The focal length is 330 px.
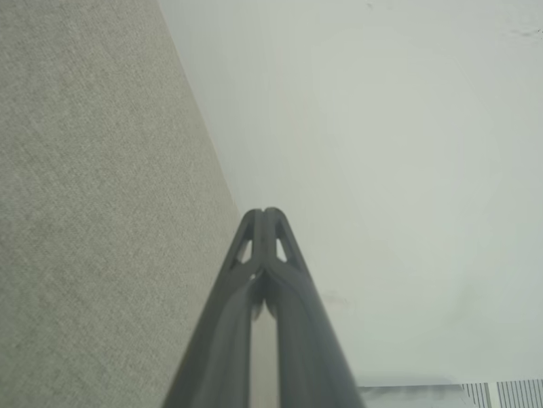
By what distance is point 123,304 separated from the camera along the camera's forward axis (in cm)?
20.3

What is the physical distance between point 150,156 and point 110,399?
6.21 inches

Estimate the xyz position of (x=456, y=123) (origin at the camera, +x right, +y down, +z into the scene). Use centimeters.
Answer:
(33.4, -14.6, 58.6)

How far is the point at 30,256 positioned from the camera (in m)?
0.150

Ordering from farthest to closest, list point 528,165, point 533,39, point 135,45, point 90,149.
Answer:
1. point 528,165
2. point 533,39
3. point 135,45
4. point 90,149

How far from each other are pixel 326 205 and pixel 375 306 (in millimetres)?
348

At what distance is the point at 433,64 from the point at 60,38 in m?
0.554

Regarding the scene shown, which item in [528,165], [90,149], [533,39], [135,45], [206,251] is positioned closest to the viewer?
[90,149]

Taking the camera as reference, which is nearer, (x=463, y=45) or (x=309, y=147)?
(x=463, y=45)

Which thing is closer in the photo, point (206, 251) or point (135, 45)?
point (135, 45)

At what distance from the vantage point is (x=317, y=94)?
59.6 cm

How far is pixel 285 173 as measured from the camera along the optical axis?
0.699 metres

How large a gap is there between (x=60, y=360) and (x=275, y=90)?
1.750ft

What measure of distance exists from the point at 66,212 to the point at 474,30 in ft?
2.009

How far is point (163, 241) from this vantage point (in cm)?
25.1

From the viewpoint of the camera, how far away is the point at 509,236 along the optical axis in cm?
70.1

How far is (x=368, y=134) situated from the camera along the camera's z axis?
0.629 metres

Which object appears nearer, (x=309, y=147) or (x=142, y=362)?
(x=142, y=362)

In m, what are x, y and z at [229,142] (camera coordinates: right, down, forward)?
(-0.084, -0.125, 0.672)

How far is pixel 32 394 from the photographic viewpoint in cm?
14.6

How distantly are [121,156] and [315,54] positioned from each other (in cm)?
44.1

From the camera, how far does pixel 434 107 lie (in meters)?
0.585

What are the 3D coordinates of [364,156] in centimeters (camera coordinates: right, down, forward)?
(18.6, -9.6, 65.6)
